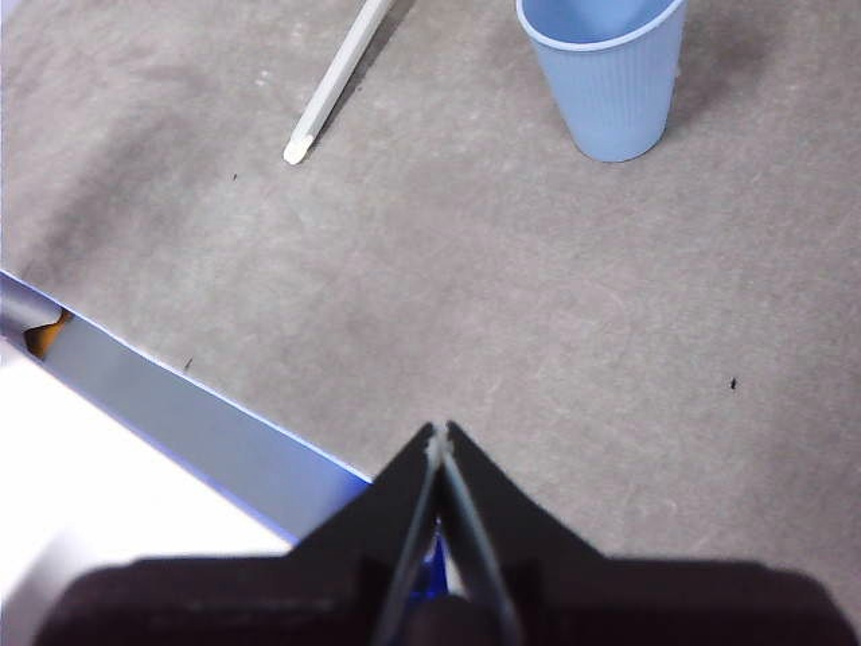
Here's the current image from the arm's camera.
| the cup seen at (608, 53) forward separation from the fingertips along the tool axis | 193 mm |
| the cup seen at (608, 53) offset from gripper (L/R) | 78 mm to the right |
